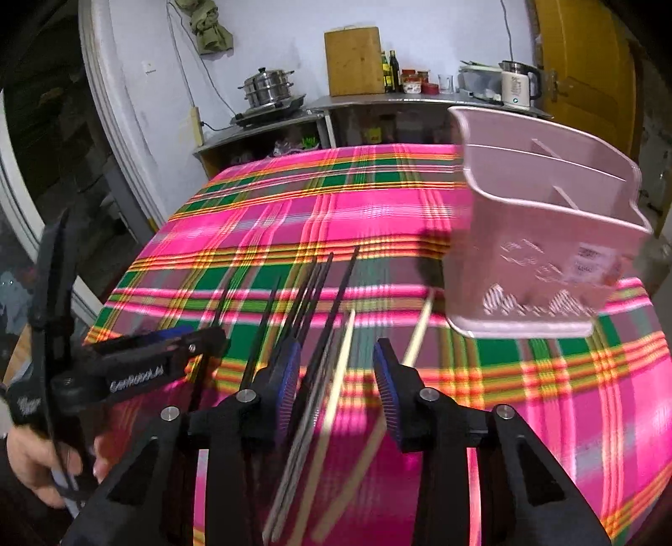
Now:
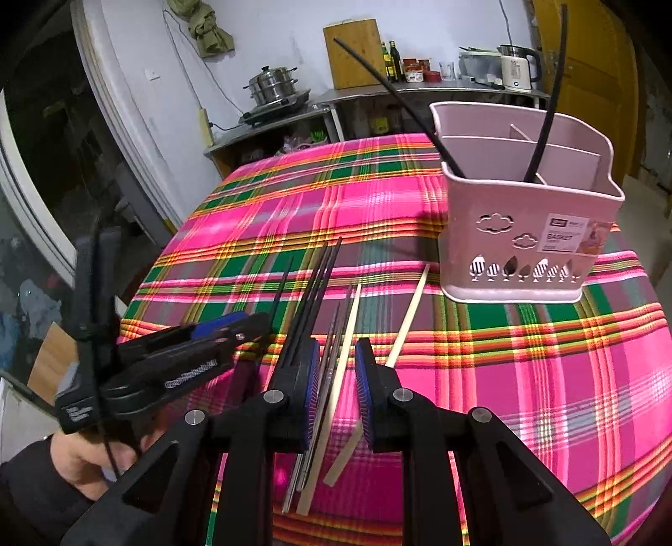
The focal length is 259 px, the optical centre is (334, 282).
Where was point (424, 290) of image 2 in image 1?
[429, 320]
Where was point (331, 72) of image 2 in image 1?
[328, 78]
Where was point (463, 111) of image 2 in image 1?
[486, 119]
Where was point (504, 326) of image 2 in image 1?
[515, 362]
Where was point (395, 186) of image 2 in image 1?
[393, 199]
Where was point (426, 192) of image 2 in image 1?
[427, 207]
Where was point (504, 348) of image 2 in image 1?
[515, 387]
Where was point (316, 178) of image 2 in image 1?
[306, 185]
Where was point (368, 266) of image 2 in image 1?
[363, 288]
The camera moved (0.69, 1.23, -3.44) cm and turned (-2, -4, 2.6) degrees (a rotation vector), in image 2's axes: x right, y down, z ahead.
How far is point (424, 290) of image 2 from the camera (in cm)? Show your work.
Same point in image 1: (429, 320)
Lens distortion: small
With the camera's turn undone = (429, 320) rotated by (2, 4, -2.6) degrees = (451, 307)
Shift in x = 451 - 424 = 27 px
Pixels from centre = 451 - 334 = 117 px
Depth = (focal length * move right - pixels from centre * move ahead) / shift = (259 * 0.69 - 117 * (-3.44)) / 27 = (178.71 - (-402.48)) / 27 = 581.19 / 27 = 21.5 cm
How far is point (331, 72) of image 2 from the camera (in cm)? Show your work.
Same point in image 1: (328, 78)
Lens distortion: too large to triangulate
Depth ~ 115.9 cm
